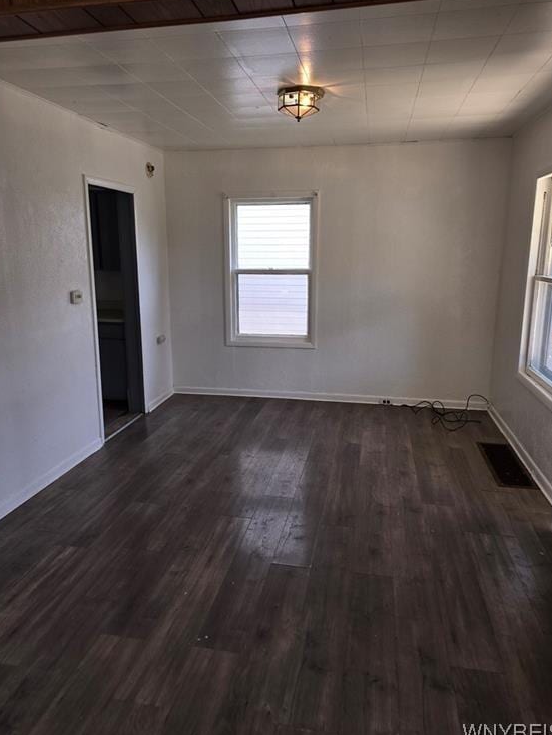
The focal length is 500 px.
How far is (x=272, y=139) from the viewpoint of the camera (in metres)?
4.49

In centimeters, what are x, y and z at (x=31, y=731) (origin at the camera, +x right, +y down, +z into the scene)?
(-79, 118, 163)

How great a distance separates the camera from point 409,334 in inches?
195

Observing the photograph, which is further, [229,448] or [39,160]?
[229,448]

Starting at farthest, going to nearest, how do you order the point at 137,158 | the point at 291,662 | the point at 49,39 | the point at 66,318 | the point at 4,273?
the point at 137,158, the point at 66,318, the point at 4,273, the point at 49,39, the point at 291,662

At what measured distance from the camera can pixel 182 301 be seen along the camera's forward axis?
17.5ft

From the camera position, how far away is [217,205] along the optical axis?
506cm

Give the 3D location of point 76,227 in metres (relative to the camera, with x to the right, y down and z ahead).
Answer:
(-1.41, -0.99, 3.59)

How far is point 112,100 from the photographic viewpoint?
10.6ft

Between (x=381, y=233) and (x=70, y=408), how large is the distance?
3.16 meters

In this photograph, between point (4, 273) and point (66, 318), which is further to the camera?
point (66, 318)

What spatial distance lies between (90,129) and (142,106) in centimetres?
60

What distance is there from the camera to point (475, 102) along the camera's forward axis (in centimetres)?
334

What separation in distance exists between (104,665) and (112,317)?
3621 mm

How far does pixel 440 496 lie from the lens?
3218mm

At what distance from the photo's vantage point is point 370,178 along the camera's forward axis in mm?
4740

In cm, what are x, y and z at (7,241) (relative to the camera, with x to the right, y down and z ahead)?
(-156, -73, 295)

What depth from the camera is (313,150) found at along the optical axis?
4796 millimetres

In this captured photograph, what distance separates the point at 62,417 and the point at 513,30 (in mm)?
3410

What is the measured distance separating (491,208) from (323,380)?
2.25 m

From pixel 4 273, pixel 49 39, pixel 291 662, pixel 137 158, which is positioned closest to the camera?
pixel 291 662

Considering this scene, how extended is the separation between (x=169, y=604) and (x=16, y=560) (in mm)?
917

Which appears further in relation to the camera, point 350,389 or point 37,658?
point 350,389
